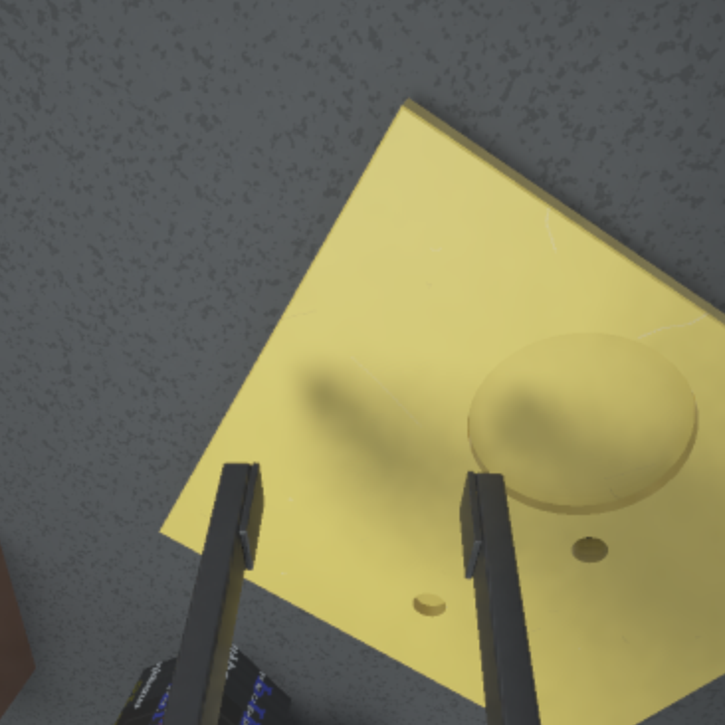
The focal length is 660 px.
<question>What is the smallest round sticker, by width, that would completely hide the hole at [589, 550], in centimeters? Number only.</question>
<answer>1.0</answer>
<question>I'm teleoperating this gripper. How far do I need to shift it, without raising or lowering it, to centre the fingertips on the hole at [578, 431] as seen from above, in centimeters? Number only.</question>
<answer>4.8</answer>
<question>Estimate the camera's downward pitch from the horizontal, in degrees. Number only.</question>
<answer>59</answer>
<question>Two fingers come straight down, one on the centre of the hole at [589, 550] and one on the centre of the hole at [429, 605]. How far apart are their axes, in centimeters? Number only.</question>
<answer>5.3</answer>
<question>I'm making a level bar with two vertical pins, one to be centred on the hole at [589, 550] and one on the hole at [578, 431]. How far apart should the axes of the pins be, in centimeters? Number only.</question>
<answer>4.0</answer>
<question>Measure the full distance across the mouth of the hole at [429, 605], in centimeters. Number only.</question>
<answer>1.1</answer>
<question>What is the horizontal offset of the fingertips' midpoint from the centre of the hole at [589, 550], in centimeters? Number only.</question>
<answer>7.1</answer>
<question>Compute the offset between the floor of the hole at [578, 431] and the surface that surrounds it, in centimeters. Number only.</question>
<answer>0.4</answer>
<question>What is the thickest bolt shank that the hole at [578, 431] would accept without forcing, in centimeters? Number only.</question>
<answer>5.4</answer>
